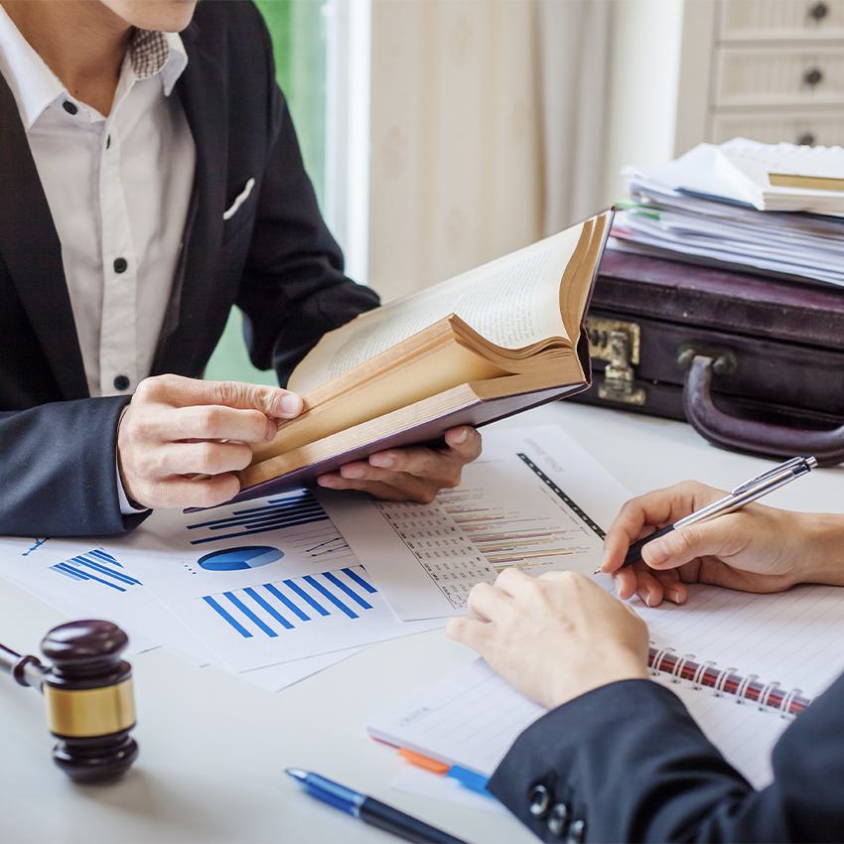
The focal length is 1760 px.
Prompt: What is the distance between the camera and the open book at (440, 360), in inches? Roughly is fine.
Response: Looking through the camera, the open book at (440, 360) is about 40 inches away.

Prompt: Can you estimate how long the briefcase latch at (617, 358) is, in inches? Roughly is fine.
Response: Along its longest axis, the briefcase latch at (617, 358) measures 3 inches.

Prompt: What's the depth of the lined notebook page at (505, 713) in this frame, in inches? Roughly is fine.
Response: The estimated depth of the lined notebook page at (505, 713) from the camera is 35 inches.

Prompt: I'm curious how long the silver ballpoint pen at (733, 500) is. (Unit: inches) Roughly is fine.
Response: Physically, the silver ballpoint pen at (733, 500) is about 5 inches in length.

Prompt: How long is it, the lined notebook page at (505, 713), in inches? Roughly is fine.
Response: In the real world, the longest dimension of the lined notebook page at (505, 713) is about 8 inches.

Prompt: Could a parallel gripper set to 2 inches close around the briefcase latch at (617, 358)? Reply YES or NO.
Response: YES.

Prompt: Guess how far the briefcase latch at (617, 358) is from the lens. (Unit: inches) Roughly is fine.
Response: The camera is separated from the briefcase latch at (617, 358) by 55 inches.

